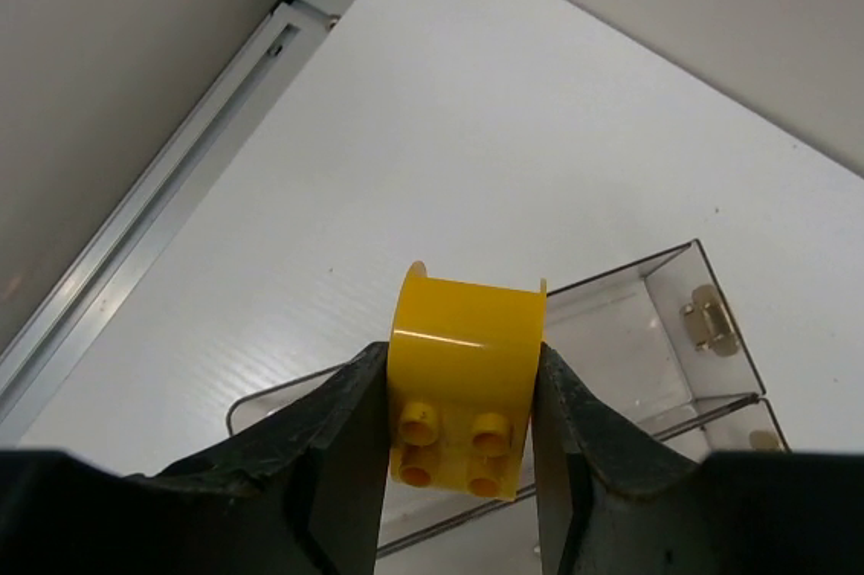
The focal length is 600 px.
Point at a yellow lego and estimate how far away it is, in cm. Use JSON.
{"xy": [463, 359], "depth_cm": 12.9}
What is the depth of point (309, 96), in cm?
34.5
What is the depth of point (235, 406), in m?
0.25
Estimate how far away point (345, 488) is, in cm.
9.6
